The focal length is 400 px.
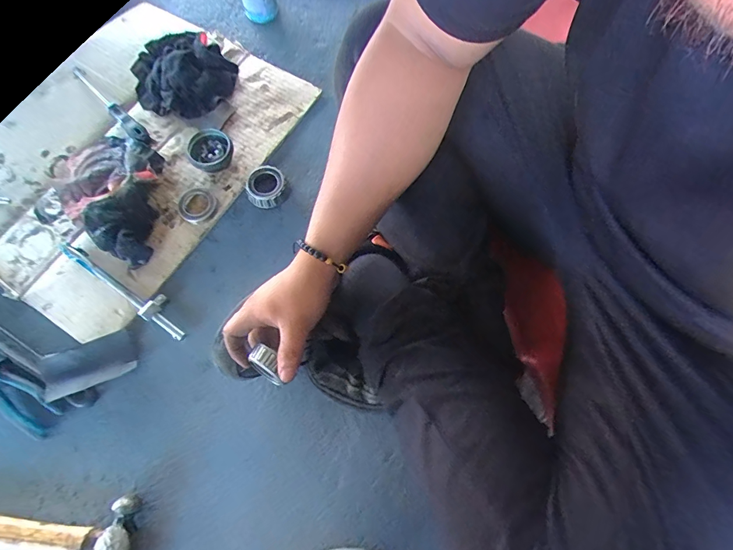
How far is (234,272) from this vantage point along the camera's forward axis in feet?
2.064

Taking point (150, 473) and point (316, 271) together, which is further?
point (150, 473)

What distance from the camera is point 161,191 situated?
25.57 inches

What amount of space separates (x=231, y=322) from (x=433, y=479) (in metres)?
0.247

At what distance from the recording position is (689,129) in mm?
205

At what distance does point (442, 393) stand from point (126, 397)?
17.78 inches

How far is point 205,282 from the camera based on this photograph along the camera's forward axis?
0.613m

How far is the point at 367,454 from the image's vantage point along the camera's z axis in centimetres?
53.7

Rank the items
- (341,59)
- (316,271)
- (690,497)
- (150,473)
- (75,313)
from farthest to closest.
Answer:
(341,59) → (75,313) → (150,473) → (316,271) → (690,497)

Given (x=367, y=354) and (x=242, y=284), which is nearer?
(x=367, y=354)

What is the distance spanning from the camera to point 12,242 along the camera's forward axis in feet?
2.060

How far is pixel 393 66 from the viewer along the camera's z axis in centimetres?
36.2

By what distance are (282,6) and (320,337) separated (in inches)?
26.80

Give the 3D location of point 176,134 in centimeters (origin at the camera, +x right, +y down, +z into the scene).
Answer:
(-32.8, -24.3, 68.9)

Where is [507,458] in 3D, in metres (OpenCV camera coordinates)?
(0.114, 0.149, 0.323)

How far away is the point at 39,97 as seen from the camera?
2.028ft

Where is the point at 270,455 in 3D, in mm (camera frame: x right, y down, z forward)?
(-131, 246, 544)

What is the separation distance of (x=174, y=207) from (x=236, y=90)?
246 millimetres

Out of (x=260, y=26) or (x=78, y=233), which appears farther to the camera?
(x=260, y=26)

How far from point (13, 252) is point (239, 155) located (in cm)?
37.7

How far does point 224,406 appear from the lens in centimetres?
56.1

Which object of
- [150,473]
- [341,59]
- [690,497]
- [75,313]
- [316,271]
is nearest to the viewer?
[690,497]

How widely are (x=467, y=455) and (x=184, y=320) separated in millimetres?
439
